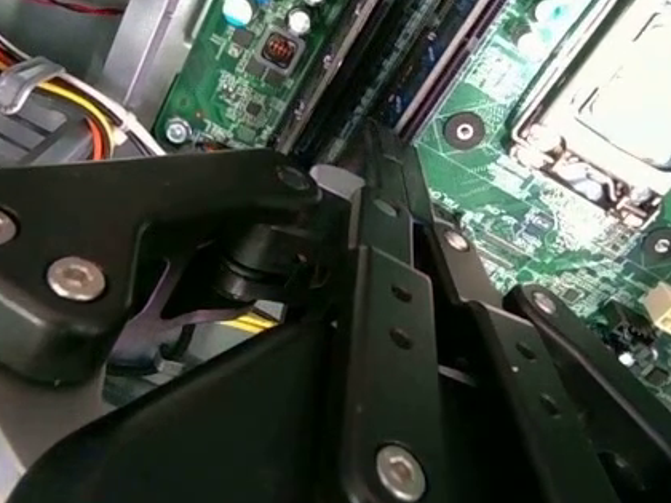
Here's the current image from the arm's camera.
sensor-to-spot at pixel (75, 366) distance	7.1 centimetres
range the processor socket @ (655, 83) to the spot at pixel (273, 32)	10.4 centimetres
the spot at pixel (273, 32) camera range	16.4 centimetres
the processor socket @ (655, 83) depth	16.7 centimetres
